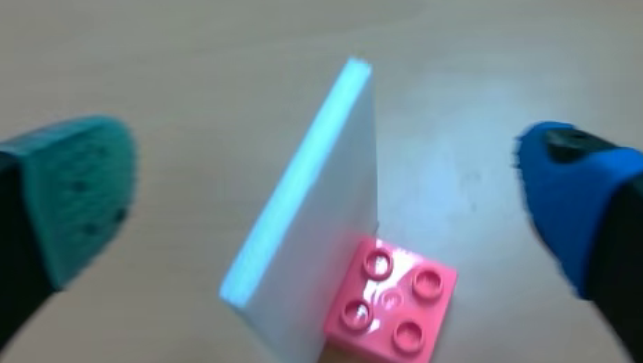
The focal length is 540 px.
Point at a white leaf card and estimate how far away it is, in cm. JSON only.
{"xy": [306, 214], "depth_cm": 10.1}
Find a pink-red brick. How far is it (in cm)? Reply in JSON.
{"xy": [393, 304], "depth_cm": 16.0}
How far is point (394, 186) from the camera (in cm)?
20.4
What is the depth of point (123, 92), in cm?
22.8
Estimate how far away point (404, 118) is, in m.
0.221
